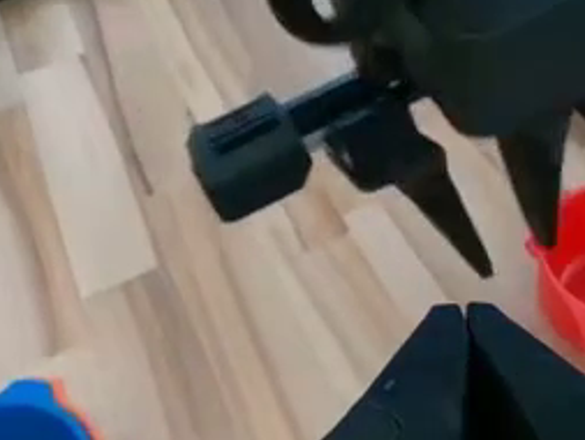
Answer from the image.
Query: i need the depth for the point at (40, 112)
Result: Roughly 507 millimetres from the viewpoint.
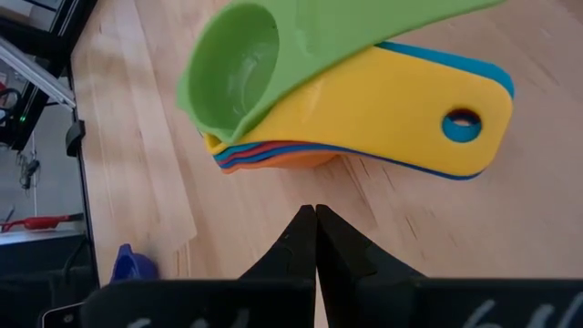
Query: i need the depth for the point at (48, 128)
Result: Roughly 524 millimetres from the viewpoint.
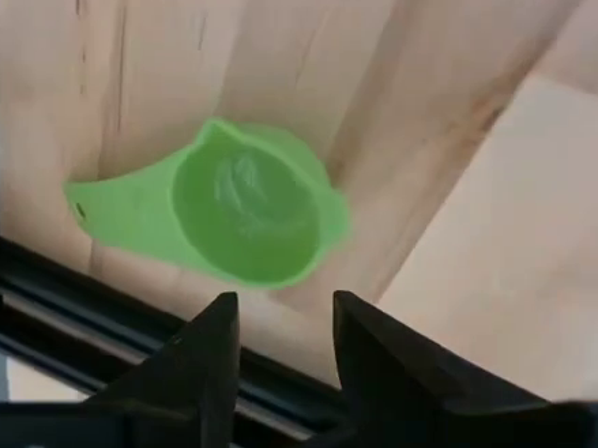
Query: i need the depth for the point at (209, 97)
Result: Roughly 170 millimetres from the viewpoint.
